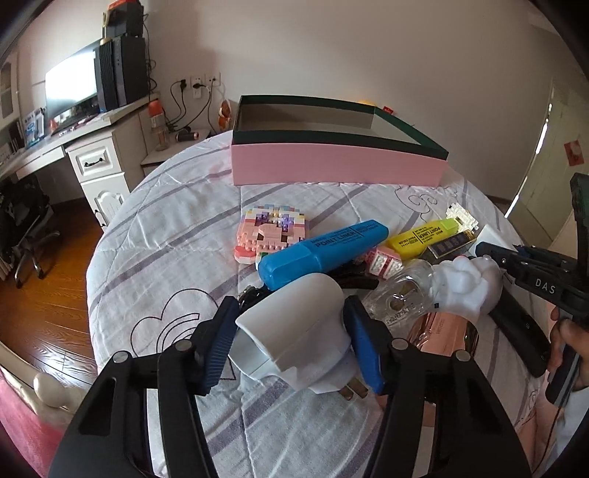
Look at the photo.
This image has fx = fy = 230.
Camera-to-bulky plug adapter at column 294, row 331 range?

~85 millimeters

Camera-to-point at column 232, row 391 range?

~95 millimeters

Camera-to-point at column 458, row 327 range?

~90 millimeters

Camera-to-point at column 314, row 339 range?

~89 millimeters

